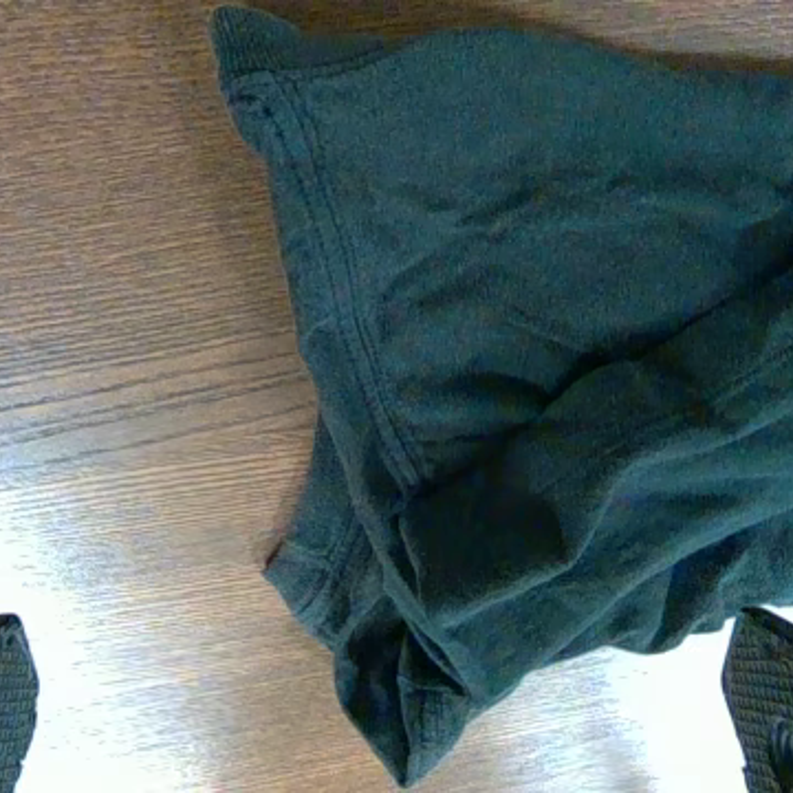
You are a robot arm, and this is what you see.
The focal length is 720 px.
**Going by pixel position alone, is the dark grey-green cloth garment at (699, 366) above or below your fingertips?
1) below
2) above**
2

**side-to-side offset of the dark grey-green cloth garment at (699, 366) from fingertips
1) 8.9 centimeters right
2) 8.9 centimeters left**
1

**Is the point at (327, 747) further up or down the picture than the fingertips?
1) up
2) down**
2

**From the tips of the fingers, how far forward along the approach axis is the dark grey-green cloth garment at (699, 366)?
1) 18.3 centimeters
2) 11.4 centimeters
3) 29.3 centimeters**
2

